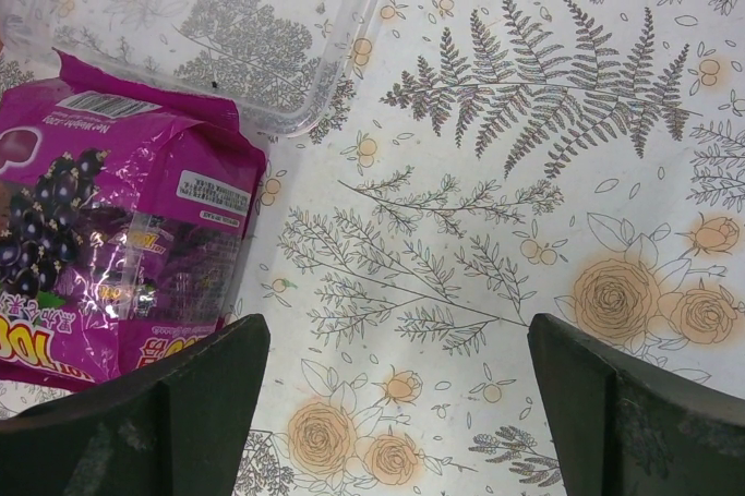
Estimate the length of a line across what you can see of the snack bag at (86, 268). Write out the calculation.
True size ≈ 16.1 cm
Edge pixels: (51, 384), (142, 85)
Size in pixels = √((142 − 51)² + (384 − 85)²) = 313 px
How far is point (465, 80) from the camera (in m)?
0.26
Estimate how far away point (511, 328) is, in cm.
24.3
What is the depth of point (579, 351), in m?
0.11
